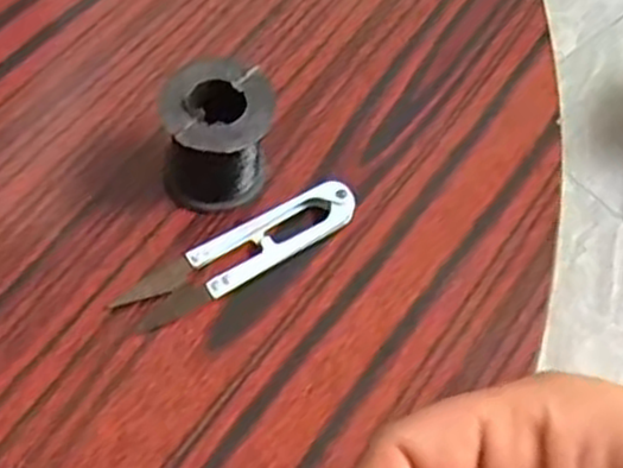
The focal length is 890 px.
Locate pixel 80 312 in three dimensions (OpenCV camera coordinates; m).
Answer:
(-0.087, 0.030, 0.331)

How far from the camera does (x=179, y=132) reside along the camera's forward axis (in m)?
0.324

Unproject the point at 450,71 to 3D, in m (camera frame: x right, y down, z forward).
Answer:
(0.064, -0.074, 0.408)

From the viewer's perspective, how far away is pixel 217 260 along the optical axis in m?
0.347

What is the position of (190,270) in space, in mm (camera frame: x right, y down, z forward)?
(-47, 14, 344)

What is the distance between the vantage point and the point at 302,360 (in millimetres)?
329

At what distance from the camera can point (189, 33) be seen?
413 mm

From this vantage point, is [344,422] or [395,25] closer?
[344,422]

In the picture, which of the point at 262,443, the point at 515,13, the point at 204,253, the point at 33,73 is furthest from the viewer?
the point at 515,13

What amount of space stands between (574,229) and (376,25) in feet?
2.868

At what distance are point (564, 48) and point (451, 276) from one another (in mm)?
1144

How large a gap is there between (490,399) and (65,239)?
0.674 feet

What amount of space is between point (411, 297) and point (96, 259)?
4.85 inches

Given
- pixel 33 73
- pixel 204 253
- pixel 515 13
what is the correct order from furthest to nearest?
pixel 515 13
pixel 33 73
pixel 204 253

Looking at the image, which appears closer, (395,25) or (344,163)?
(344,163)

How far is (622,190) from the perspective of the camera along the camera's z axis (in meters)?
1.254

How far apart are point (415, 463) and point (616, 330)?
1.005m

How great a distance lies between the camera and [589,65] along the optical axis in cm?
137.5

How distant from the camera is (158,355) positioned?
0.325 metres

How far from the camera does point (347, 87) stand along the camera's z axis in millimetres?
399

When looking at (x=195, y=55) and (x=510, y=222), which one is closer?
(x=510, y=222)

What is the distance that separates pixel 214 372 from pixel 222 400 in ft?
0.038

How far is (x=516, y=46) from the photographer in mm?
418
